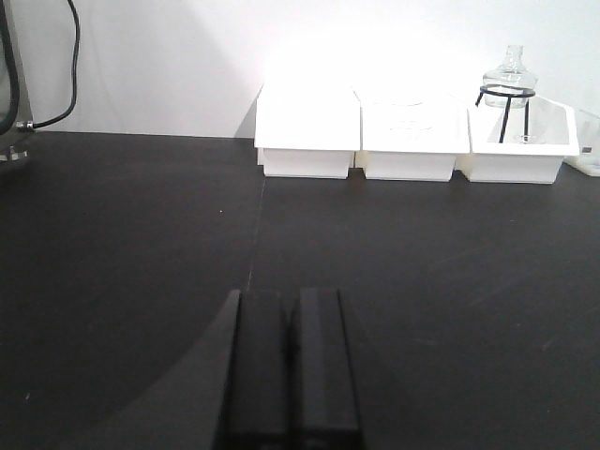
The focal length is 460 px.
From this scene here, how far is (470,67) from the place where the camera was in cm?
84.6

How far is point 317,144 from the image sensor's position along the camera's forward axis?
2.199 ft

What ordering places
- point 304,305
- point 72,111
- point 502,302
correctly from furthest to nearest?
point 72,111
point 502,302
point 304,305

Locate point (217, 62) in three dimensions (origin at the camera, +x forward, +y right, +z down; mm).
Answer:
(841, -130, -259)

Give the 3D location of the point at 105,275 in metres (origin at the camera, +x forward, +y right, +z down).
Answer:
(0.450, -0.178, 0.068)

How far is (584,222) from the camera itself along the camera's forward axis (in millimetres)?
586

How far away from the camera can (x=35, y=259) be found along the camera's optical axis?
47.2cm

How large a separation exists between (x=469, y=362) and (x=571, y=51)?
0.72 metres

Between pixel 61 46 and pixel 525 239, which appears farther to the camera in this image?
pixel 61 46

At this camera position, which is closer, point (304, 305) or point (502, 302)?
point (304, 305)

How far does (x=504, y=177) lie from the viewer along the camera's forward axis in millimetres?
701

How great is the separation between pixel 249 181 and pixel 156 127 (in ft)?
1.00

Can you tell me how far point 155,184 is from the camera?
66.5cm

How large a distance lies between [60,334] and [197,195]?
0.961 ft

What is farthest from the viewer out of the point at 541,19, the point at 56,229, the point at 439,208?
the point at 541,19

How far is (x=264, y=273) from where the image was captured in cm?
46.0

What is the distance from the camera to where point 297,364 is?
3.39 inches

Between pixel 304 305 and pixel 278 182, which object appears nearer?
pixel 304 305

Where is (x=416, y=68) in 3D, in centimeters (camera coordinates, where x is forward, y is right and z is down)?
(84.6, 23.3, -24.8)

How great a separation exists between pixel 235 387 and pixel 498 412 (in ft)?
0.96

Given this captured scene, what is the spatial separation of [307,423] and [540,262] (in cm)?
50.1

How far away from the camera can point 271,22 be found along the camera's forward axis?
81.4 cm

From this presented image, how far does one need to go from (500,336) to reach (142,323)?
0.30m
